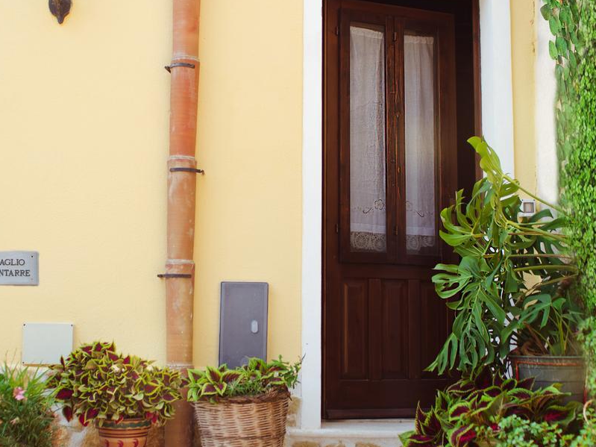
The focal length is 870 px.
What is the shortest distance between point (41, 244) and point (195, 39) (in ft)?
4.59

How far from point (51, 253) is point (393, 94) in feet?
7.38

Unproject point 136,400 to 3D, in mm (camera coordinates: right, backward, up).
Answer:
(-775, -4152, -846)

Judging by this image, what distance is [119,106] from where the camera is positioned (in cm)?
477

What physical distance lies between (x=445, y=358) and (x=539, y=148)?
1.37 m

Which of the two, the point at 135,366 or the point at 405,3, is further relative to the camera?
the point at 405,3

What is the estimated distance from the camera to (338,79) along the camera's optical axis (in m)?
5.24

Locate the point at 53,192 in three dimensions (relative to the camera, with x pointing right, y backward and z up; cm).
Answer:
(-135, -472, 17)

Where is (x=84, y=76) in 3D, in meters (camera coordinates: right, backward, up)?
(-1.19, -4.77, 0.82)

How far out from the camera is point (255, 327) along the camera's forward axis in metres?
4.64

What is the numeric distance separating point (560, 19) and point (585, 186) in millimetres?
1001

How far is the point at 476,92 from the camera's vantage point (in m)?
5.06

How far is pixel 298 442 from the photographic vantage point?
4.60m

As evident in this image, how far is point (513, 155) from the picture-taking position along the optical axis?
189 inches

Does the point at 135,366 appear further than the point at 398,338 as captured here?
No

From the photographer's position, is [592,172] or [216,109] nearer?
[592,172]

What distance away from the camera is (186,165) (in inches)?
181

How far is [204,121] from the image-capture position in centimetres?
477

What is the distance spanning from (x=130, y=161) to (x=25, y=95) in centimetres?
70

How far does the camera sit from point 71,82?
477 centimetres

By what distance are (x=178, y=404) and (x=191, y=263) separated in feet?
2.41
